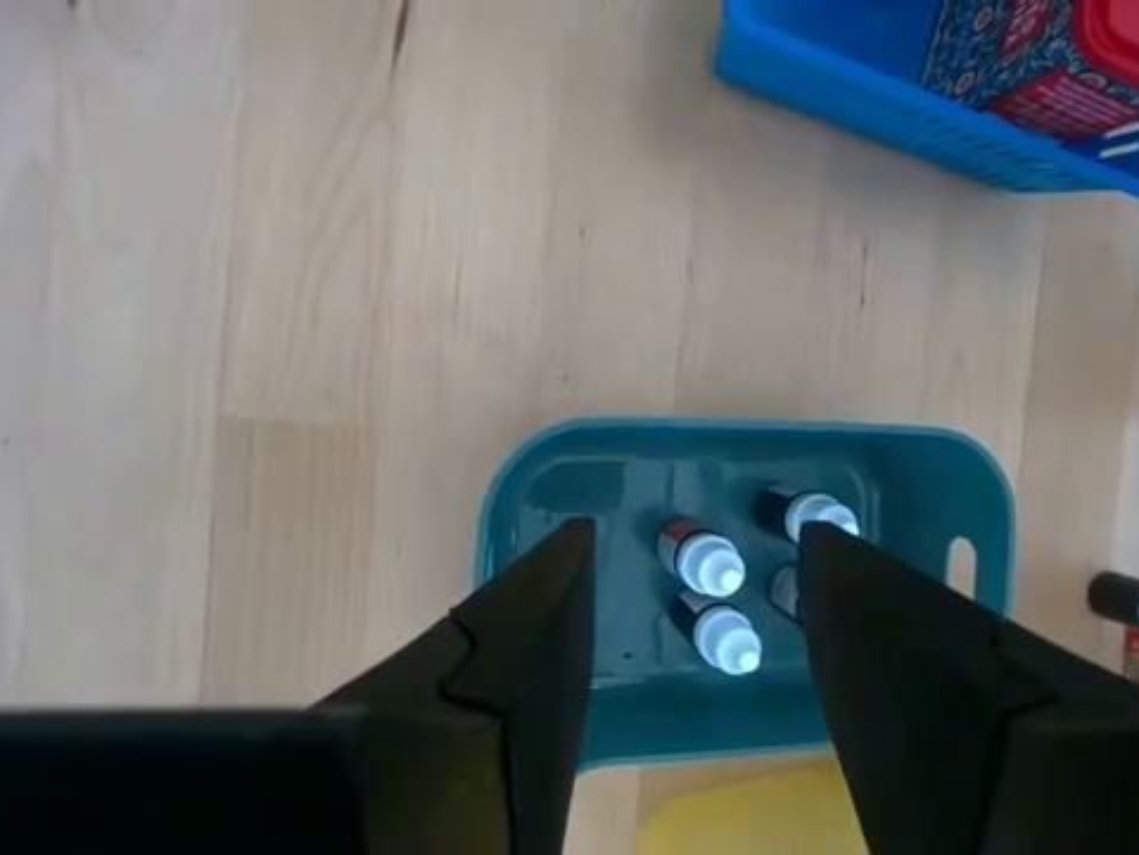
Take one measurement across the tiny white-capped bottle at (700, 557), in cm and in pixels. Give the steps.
Real span ≈ 1.8 cm
Edges: (686, 584), (714, 532)
Span in pixels = √((714 − 686)² + (584 − 532)²) = 59 px
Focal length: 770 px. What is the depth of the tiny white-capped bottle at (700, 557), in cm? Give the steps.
Depth = focal length × real span ÷ span in pixels = 770 × 1.8 ÷ 59 = 23.5 cm
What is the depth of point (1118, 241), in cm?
30.0
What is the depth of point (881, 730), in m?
0.079
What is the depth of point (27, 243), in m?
0.215
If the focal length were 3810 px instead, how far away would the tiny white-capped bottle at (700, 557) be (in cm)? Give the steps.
Depth = focal length × real span ÷ span in pixels = 3810 × 1.8 ÷ 59 = 116.2 cm
